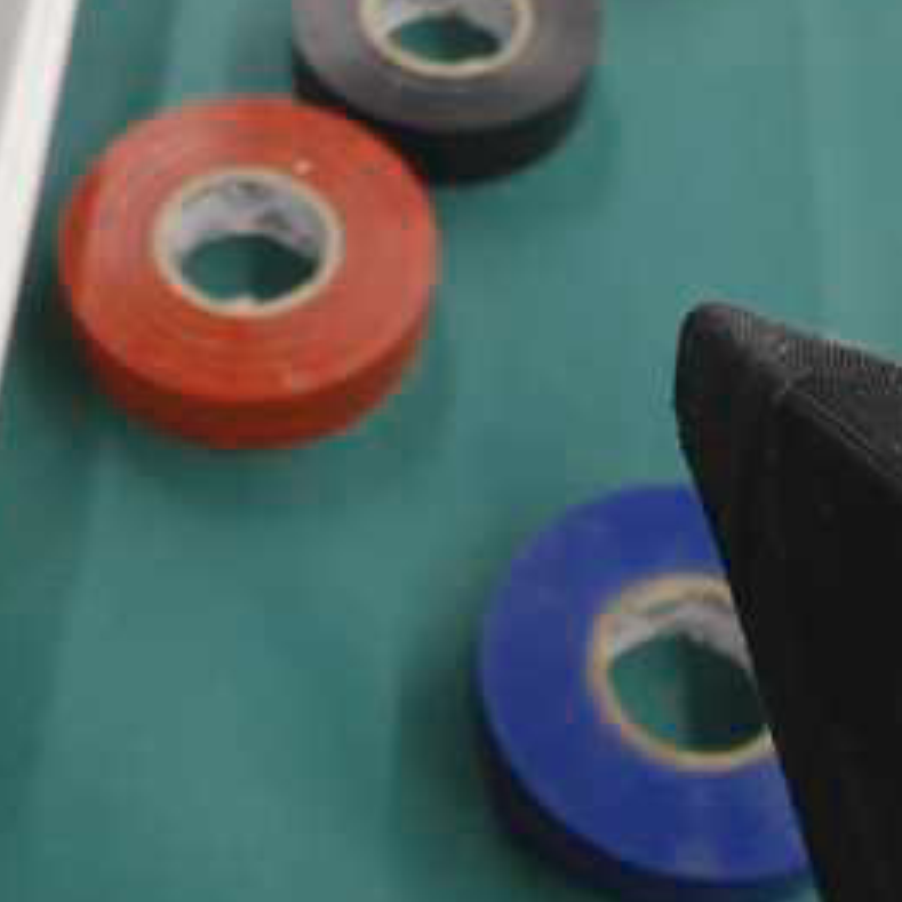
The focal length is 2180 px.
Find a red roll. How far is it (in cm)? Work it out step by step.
Location: (241, 372)
Edges: (65, 285), (438, 260)
Size in pixels = √((438 − 65)² + (285 − 260)²) = 374 px
Physical size ≈ 7.3 cm
Depth = focal length × physical size ÷ size in pixels = 2180 × 7.3 ÷ 374 = 42.6 cm
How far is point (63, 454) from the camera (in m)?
0.421
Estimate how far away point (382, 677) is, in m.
0.395
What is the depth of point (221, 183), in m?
0.440
